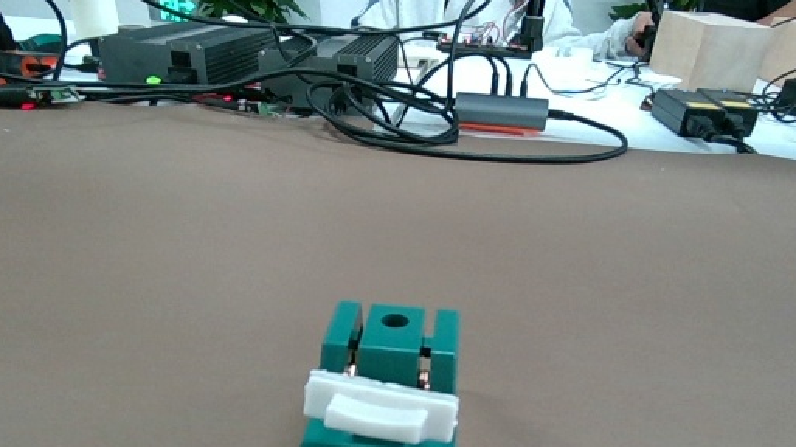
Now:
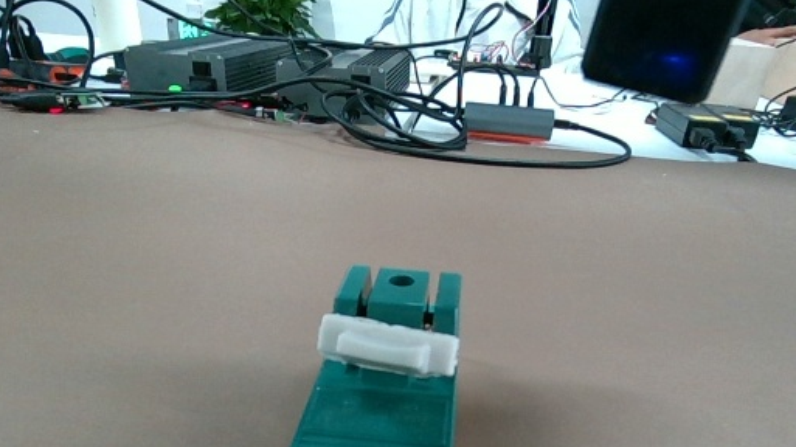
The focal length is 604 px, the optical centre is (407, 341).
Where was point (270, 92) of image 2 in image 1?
[253, 84]
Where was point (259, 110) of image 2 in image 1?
[242, 103]
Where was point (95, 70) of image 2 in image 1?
[70, 59]
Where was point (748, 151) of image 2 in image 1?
[747, 140]
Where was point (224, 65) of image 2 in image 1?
[204, 55]
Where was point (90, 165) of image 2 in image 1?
[64, 169]
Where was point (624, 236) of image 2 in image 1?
[624, 241]
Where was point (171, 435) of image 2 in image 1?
out of view
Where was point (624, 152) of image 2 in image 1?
[621, 145]
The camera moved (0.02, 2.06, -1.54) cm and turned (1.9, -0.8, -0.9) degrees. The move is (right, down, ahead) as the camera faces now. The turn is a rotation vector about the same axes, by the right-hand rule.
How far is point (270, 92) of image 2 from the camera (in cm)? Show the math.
Match in image 1: (253, 84)
Lens distortion: small
Without the rotation = (253, 84) rotated by (-1.9, 0.8, 0.9) degrees = (268, 106)
Shift in y = 106 - 92 = 14 px
Pixels from centre = 106 - 341 = -235 px
Depth = (focal length · move down - pixels from centre · move ahead) / shift = (604 · 2.06 - (-235) · (-1.54)) / 14 = (1244.24 - 361.9) / 14 = 882.34 / 14 = 63.0 cm
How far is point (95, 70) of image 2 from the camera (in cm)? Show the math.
Match in image 1: (70, 59)
Lens distortion: small
Without the rotation = (70, 59) rotated by (-1.9, 0.8, 0.9) degrees = (90, 80)
Shift in y = 80 - 70 = 10 px
Pixels from centre = 80 - 341 = -261 px
Depth = (focal length · move down - pixels from centre · move ahead) / shift = (604 · 2.06 - (-261) · (-1.54)) / 10 = (1244.24 - 401.94) / 10 = 842.3 / 10 = 84.2 cm
